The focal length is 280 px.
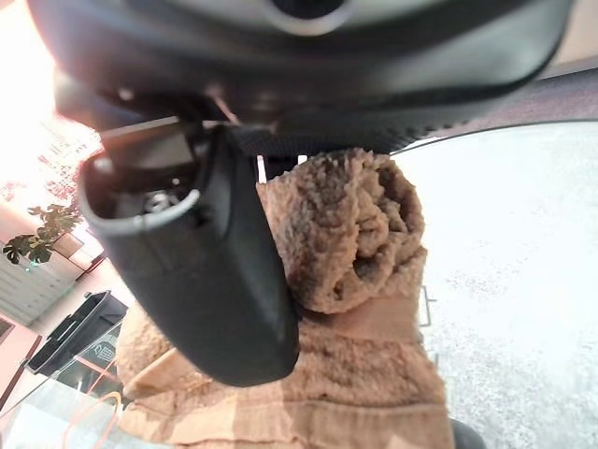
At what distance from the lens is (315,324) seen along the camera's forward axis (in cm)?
8.9

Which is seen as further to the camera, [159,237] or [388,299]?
[388,299]

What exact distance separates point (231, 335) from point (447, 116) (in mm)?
70

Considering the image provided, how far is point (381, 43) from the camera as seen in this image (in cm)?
4.6

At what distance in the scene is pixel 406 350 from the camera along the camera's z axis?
0.302 ft

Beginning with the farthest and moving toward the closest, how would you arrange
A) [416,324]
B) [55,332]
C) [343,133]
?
[55,332] → [416,324] → [343,133]

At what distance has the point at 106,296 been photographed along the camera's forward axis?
778 millimetres

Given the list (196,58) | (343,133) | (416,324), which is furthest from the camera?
(416,324)

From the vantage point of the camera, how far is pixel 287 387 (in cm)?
9.5

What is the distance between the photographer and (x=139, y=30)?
0.041m

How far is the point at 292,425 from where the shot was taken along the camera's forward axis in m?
0.097

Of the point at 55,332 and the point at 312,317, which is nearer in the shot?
the point at 312,317

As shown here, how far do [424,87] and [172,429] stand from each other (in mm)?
151

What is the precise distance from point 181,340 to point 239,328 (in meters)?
0.014

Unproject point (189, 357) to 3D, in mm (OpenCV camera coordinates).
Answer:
(-28, 32, 72)

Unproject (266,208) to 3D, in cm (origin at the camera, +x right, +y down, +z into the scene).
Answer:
(-1.1, -0.8, 9.2)

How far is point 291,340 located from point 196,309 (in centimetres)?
3.1

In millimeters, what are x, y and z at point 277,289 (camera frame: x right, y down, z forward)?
(-6, 15, 72)

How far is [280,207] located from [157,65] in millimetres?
50

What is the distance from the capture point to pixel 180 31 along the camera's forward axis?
0.042 m

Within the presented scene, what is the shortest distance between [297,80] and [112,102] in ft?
0.110

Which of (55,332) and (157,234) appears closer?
(157,234)

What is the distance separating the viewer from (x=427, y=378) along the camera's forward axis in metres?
0.091
